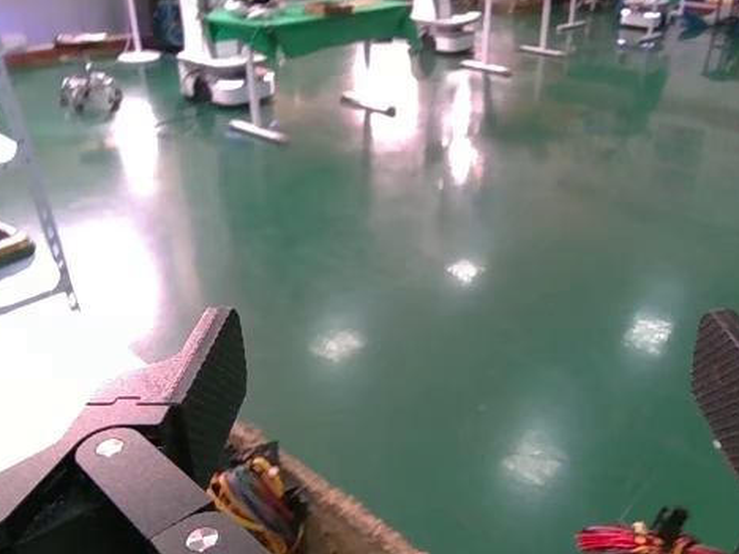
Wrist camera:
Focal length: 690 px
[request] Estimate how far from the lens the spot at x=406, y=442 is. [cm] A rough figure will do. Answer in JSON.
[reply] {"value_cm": 171}
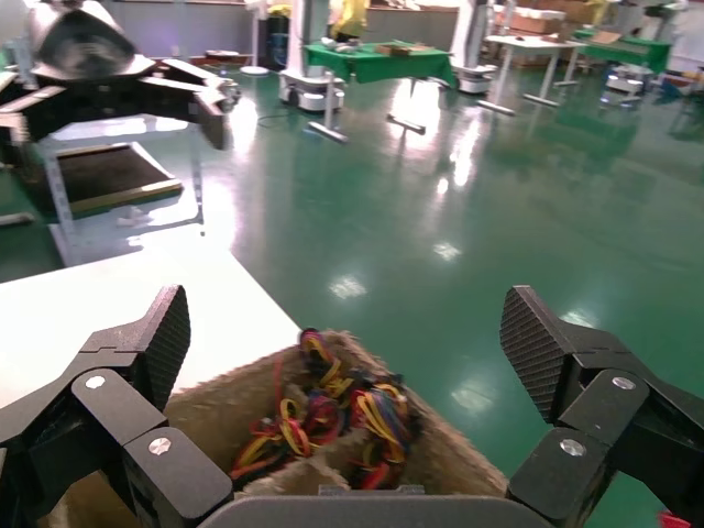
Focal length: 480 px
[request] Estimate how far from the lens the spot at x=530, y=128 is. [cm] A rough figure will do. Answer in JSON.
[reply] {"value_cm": 429}
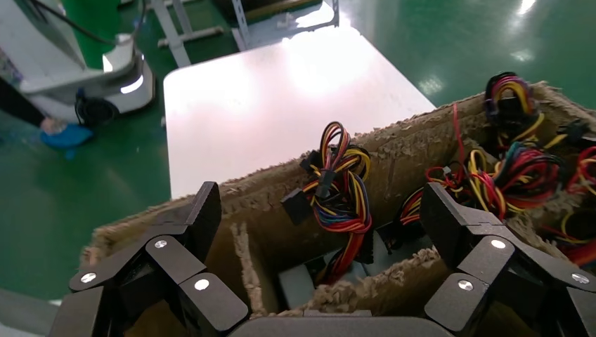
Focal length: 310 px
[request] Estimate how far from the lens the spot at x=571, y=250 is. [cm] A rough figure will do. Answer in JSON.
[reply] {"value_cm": 22}
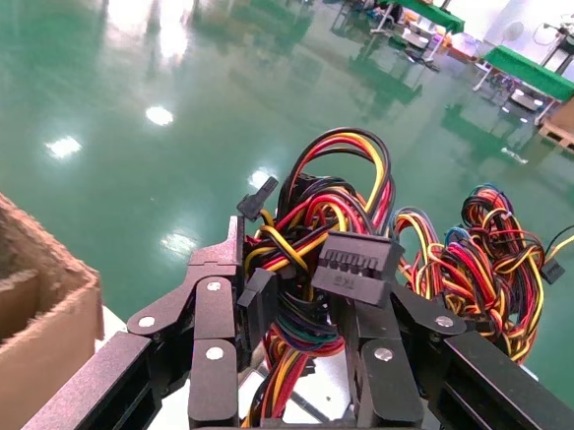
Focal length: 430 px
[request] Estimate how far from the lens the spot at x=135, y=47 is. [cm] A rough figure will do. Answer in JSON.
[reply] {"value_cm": 272}
